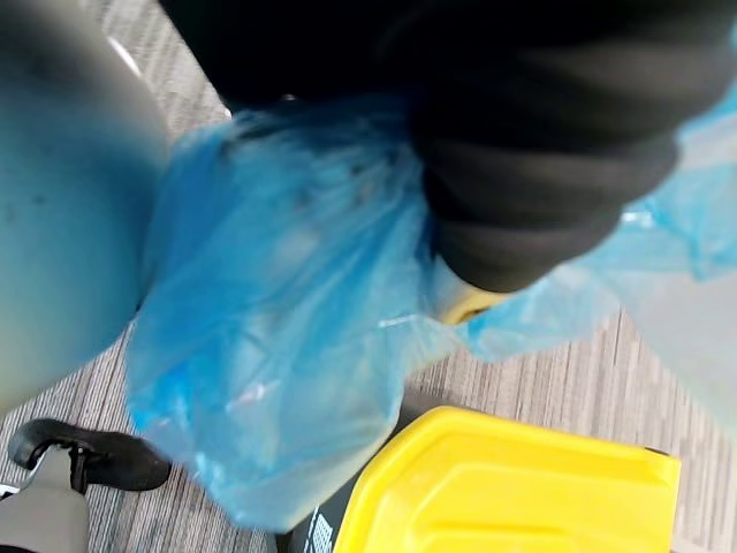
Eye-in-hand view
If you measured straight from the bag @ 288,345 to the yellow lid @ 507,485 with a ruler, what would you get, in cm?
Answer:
roughly 23.9cm
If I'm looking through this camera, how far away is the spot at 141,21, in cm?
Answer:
Estimated at 51.3cm.
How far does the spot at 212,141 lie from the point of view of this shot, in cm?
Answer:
It's about 7.9cm away.
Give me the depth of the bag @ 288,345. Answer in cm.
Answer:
Maybe 7.7cm.
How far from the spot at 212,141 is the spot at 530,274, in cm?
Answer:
Roughly 7.6cm in a straight line.
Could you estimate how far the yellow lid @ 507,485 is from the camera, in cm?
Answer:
That's 24.7cm.
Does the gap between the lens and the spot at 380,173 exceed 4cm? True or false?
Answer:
True.
